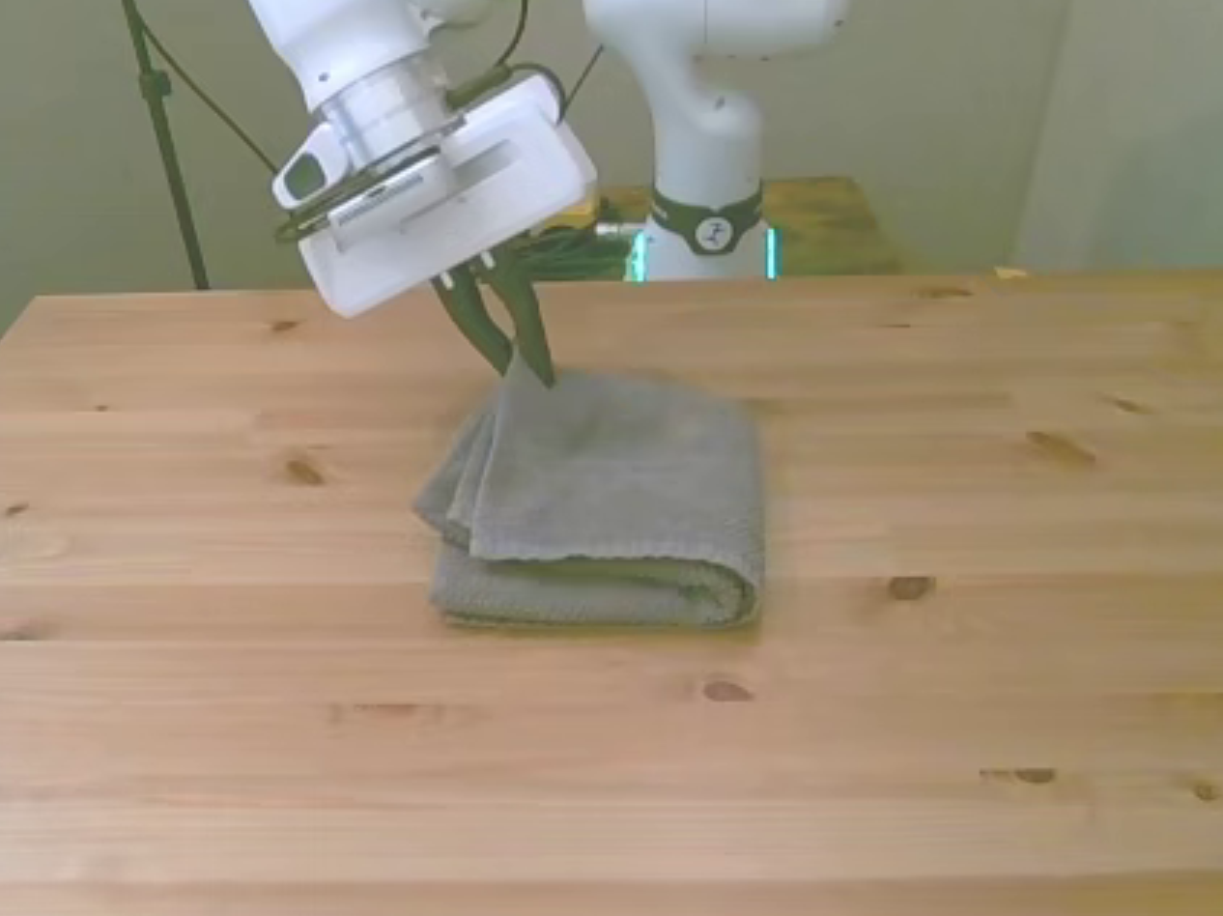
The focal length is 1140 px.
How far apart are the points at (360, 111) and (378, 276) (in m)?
0.113
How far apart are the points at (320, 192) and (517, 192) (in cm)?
12.6
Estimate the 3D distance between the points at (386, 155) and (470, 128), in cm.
5.3
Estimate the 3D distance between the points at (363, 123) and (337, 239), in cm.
9.3
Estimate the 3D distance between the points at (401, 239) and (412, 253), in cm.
1.2
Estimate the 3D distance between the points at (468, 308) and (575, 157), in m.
0.124
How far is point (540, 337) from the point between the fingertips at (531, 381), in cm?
3.1
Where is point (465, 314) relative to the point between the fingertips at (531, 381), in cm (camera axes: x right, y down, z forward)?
-4.3, -4.4, -1.6
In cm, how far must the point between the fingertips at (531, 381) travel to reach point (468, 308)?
6.5
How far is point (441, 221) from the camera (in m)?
0.721
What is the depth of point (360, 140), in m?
0.689
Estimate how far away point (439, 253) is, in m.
0.729
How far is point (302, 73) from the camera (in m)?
0.695
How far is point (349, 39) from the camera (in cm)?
67.7
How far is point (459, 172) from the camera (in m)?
0.709
